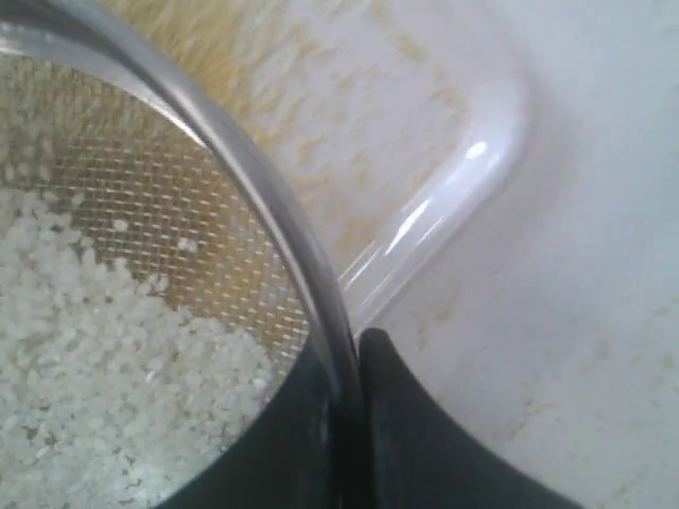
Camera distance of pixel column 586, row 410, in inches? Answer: About 7.9 in from the camera.
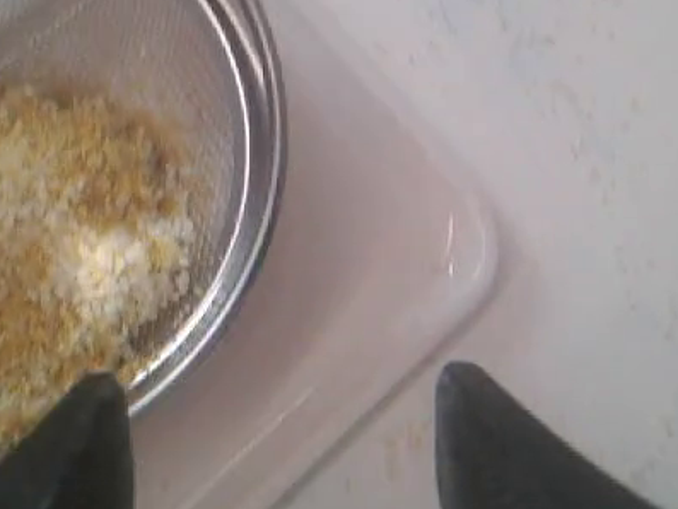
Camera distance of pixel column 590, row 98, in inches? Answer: About 13.2 in from the camera.
